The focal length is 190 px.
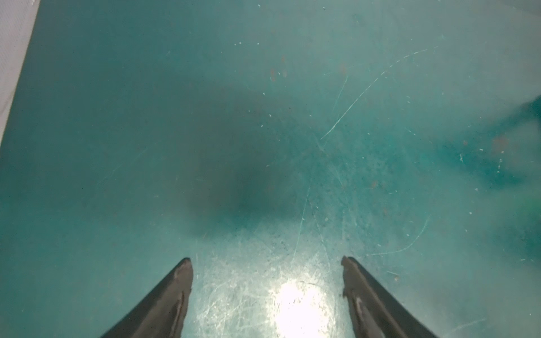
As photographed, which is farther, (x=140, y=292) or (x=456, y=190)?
(x=456, y=190)

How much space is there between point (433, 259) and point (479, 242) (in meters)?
0.046

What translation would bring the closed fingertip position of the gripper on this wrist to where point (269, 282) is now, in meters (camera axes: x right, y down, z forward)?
(0.002, 0.034, 0.053)

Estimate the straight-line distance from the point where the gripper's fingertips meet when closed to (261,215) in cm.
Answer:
5.8

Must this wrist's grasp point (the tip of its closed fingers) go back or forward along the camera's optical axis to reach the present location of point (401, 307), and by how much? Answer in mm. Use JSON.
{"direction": "back", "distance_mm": 30}

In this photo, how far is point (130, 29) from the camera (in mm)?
151

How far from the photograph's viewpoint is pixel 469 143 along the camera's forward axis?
0.171 meters

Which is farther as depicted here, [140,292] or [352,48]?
[352,48]

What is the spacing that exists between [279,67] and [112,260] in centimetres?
18.9

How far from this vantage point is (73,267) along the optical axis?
136mm

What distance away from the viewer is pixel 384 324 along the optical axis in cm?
6.5

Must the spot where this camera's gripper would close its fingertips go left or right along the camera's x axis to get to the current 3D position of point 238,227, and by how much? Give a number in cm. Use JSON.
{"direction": "left", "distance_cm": 2.2}

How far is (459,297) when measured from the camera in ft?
0.523

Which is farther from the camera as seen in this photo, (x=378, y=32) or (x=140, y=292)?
(x=378, y=32)

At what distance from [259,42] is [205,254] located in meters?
0.166

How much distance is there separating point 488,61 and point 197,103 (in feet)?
0.887

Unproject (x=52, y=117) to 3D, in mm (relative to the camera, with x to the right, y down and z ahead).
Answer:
(-161, -33, 141)

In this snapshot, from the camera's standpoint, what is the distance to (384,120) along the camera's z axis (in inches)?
6.50

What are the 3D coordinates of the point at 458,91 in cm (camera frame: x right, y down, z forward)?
(17.5, -6.2, 17.4)

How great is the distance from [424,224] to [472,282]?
0.062 m

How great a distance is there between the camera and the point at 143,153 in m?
0.145

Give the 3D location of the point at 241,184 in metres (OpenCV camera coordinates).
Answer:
(-0.021, 0.015, 0.150)

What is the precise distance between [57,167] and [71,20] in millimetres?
108

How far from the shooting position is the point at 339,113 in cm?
16.2

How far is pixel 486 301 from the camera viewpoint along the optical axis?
16.1cm
